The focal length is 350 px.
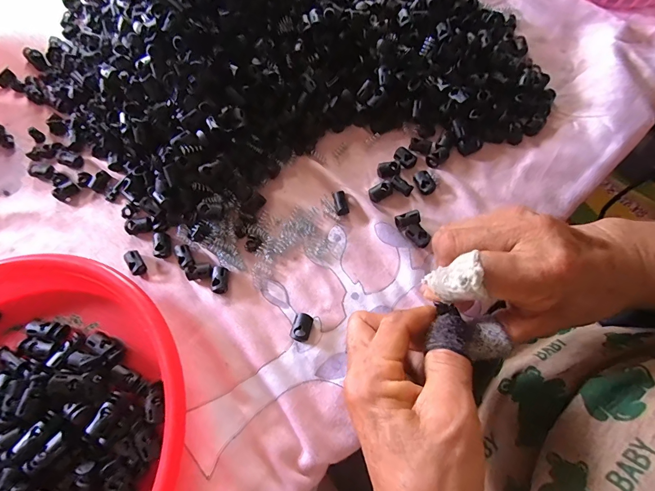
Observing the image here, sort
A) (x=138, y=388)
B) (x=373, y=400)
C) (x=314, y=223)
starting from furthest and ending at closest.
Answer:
1. (x=314, y=223)
2. (x=138, y=388)
3. (x=373, y=400)

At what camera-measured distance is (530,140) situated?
1.068ft

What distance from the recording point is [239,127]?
302 millimetres

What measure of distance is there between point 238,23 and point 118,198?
19.4 cm

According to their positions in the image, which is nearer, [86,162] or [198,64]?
[198,64]

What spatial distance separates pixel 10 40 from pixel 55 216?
274 millimetres

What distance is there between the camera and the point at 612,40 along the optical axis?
0.349 meters

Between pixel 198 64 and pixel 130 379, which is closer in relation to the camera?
pixel 130 379

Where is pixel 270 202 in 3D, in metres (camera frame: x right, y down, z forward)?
(-0.050, -0.038, 0.309)

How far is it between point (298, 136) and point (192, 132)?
0.090 m

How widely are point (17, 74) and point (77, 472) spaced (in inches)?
16.65

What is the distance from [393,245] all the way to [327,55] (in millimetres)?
192

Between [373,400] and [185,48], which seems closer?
[373,400]

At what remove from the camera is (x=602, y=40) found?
358mm

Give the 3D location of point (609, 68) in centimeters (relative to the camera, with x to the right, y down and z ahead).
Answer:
(26.5, -16.7, 33.3)

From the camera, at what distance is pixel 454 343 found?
190 mm

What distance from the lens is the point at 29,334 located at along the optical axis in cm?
26.5

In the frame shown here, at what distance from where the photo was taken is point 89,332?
271 millimetres

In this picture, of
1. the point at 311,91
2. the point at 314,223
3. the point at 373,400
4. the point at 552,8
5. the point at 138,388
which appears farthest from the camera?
the point at 552,8

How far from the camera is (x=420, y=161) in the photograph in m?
0.322

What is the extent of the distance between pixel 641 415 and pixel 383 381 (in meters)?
0.131

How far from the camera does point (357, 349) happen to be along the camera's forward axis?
21.7 cm

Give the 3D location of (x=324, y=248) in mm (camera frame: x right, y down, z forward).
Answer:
(-3, 3, 291)
